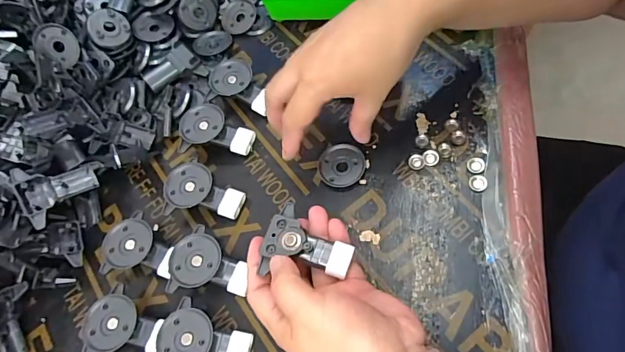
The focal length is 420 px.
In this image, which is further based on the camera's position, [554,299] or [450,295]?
[554,299]

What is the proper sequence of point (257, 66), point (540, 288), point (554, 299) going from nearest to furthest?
1. point (540, 288)
2. point (554, 299)
3. point (257, 66)

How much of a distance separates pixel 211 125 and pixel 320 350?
0.807 feet

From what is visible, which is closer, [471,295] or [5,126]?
[471,295]

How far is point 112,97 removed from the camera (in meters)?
0.458

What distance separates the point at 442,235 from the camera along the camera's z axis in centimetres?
34.0

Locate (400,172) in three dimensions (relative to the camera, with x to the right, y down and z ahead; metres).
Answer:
(0.080, -0.004, 0.373)

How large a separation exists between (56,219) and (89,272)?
58mm

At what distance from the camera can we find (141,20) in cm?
47.8

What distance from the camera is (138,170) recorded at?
44.3 cm

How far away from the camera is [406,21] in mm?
280

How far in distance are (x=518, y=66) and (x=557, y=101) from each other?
2.791 feet

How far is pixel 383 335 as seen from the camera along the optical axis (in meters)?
0.246

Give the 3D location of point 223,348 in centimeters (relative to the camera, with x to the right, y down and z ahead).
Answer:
(-6.7, 13.2, 32.9)

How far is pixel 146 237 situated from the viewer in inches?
14.80

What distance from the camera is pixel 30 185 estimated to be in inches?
15.51

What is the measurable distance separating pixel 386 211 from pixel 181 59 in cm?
27.4

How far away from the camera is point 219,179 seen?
1.377 feet

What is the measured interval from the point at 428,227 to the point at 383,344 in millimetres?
131

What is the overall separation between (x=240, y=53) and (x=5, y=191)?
0.835 feet

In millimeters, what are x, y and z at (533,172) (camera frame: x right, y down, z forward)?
(184, -3, 332)

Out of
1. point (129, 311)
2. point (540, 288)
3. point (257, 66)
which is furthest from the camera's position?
point (257, 66)

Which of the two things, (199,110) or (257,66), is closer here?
(199,110)
